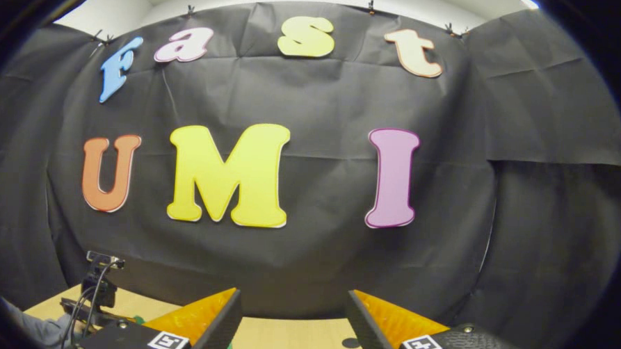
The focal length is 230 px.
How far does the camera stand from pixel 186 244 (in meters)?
0.542

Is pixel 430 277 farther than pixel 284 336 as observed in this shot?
Yes

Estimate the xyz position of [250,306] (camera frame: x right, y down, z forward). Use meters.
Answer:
(-0.178, 0.447, 0.545)

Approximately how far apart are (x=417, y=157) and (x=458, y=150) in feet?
0.608

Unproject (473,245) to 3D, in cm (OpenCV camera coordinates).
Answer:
(58.4, 26.1, 59.4)

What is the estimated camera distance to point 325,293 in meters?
0.568

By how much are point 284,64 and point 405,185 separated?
0.567 meters

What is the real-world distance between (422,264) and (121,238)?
995mm

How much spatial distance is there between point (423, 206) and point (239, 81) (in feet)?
2.333

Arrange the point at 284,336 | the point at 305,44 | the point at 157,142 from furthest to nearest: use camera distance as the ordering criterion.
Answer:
1. the point at 305,44
2. the point at 157,142
3. the point at 284,336

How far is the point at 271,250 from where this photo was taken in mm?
560

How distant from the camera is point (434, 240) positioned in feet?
1.963

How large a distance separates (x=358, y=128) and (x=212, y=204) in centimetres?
47.6

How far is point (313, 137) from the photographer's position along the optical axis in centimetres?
61.1

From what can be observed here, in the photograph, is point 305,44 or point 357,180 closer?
point 357,180

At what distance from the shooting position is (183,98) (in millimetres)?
595

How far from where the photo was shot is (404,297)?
22.76 inches

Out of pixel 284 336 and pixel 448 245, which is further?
pixel 448 245

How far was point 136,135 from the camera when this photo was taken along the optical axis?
56.2 centimetres

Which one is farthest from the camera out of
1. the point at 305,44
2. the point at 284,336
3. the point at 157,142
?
the point at 305,44

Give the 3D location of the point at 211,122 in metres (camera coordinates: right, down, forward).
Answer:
(-0.291, -0.183, 0.601)

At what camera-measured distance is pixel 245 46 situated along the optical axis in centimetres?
63.4

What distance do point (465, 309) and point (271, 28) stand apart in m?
1.423
